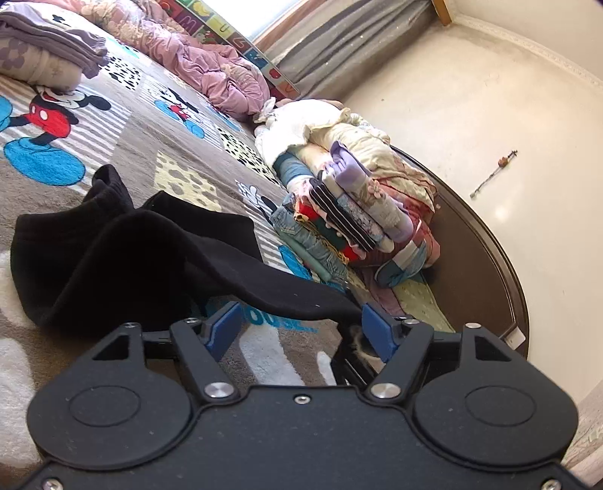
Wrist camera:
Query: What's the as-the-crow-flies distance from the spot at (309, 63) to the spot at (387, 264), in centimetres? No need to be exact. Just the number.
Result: 159
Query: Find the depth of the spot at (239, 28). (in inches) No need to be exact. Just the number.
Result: 59
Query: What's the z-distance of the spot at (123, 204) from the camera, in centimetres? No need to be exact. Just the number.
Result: 19
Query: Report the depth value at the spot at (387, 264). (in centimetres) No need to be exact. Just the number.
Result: 94
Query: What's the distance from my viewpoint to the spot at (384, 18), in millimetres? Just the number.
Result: 1578
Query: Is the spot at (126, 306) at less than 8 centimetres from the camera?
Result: No.
